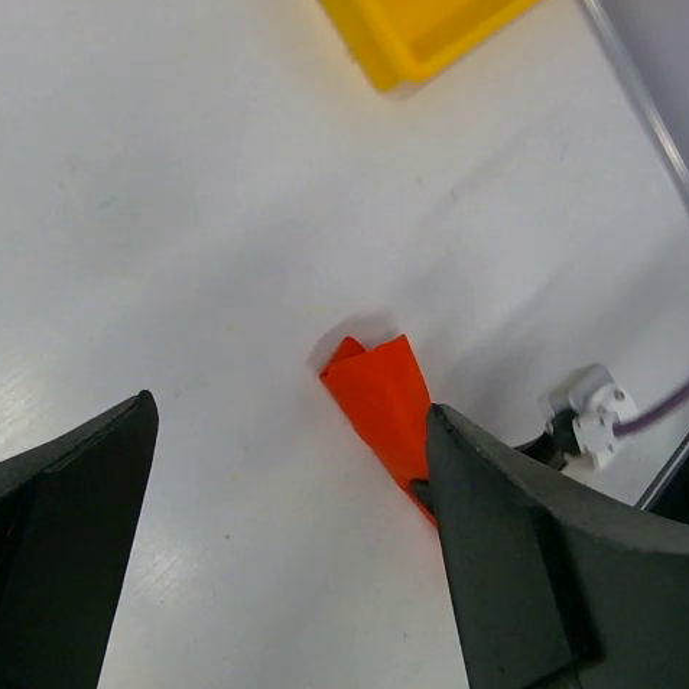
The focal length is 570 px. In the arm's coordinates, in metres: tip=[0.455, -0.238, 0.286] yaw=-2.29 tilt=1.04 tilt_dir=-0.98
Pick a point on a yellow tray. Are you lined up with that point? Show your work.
Yellow tray: pixel (403, 54)
Where the gripper would land if lowered vertically: (155, 408)
Offset right in the picture ≈ 0.161 m
Offset up in the picture ≈ 0.266 m
Picture right, in the arm's axes = (cos(yaw), sin(yaw)) = (cos(-2.29), sin(-2.29)) = (-0.659, -0.752)
Picture up, in the arm's axes = (-sin(yaw), cos(yaw)) = (0.752, -0.659)
Move = offset right * picture right + offset up * picture up = 0.161 * (-0.659, -0.752) + 0.266 * (0.752, -0.659) = (0.094, -0.296) m
New position = tip + move = (0.455, -0.238) + (0.094, -0.296) = (0.549, -0.534) m
Distance to move = sqrt(0.094^2 + (-0.296)^2) = 0.311 m
Lined up (within 0.02 m)? 0.311 >= 0.02, so no
